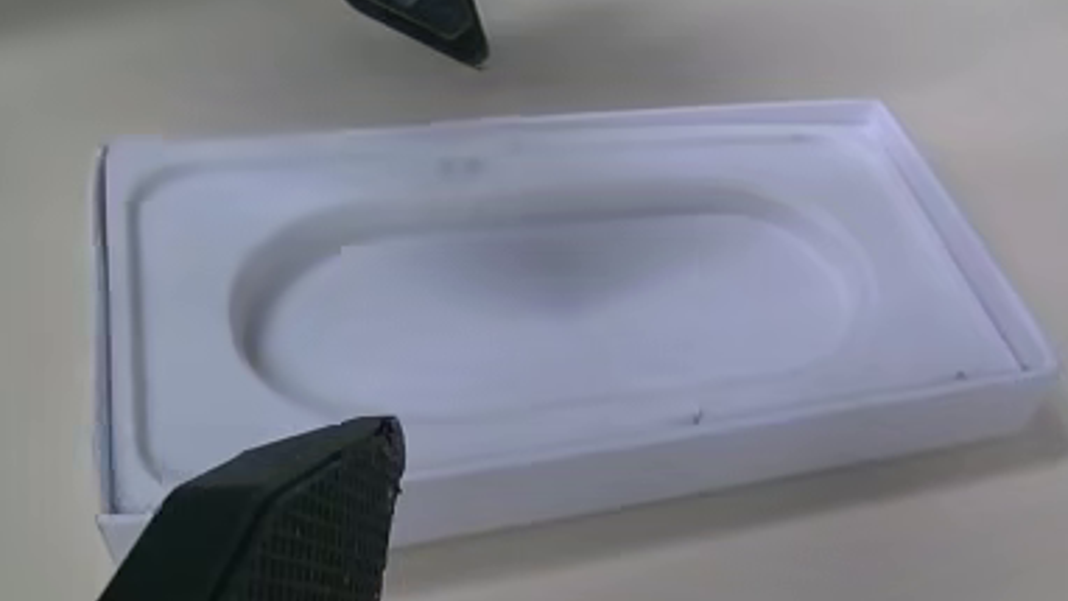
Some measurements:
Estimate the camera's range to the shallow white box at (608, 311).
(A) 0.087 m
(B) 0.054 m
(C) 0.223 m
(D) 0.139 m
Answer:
(C)
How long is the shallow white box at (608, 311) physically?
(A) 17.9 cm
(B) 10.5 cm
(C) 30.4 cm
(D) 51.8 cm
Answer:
(A)
